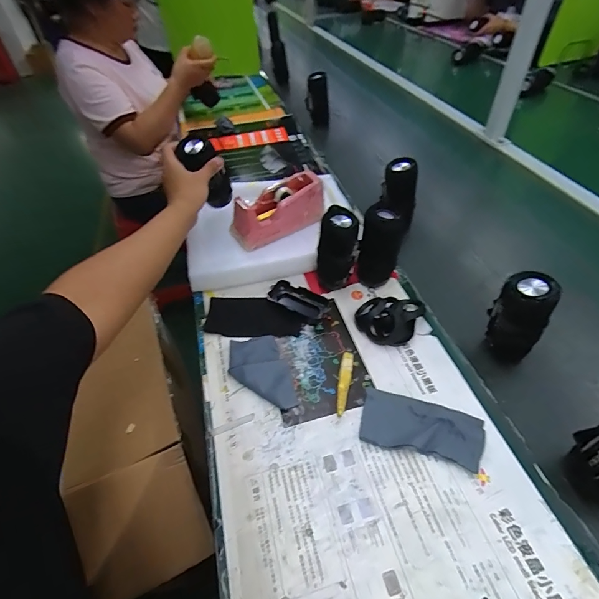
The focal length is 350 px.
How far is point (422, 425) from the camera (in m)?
0.469
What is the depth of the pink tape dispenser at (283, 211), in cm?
74.2
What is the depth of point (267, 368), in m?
0.536
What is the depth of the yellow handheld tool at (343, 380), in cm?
53.3
